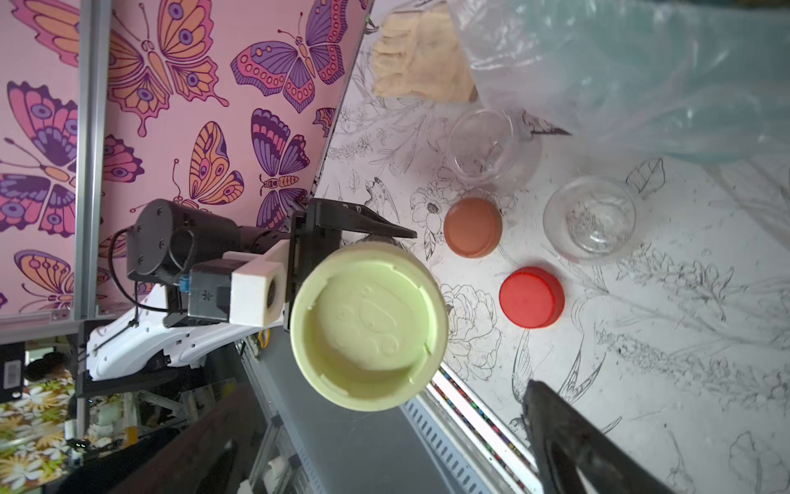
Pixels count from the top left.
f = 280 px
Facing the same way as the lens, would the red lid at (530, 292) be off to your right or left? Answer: right
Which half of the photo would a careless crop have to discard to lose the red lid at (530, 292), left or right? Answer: right
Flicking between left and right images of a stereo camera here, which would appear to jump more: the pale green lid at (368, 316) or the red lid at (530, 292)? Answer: the pale green lid
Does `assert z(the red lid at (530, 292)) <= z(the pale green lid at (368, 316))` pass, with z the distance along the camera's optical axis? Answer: no
